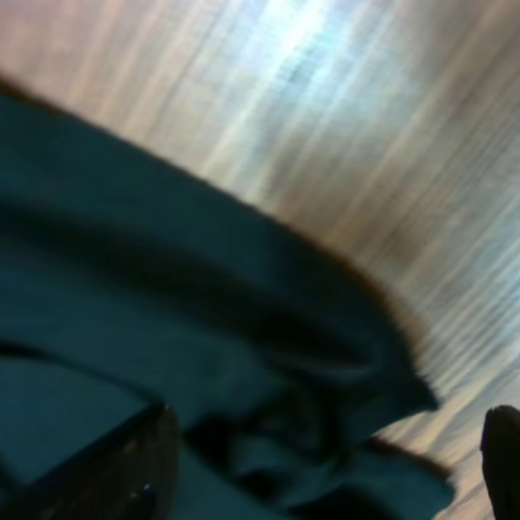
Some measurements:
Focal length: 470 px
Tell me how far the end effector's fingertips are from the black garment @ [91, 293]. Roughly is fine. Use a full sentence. Right now, the black garment @ [91, 293] is 4 in from the gripper tips.
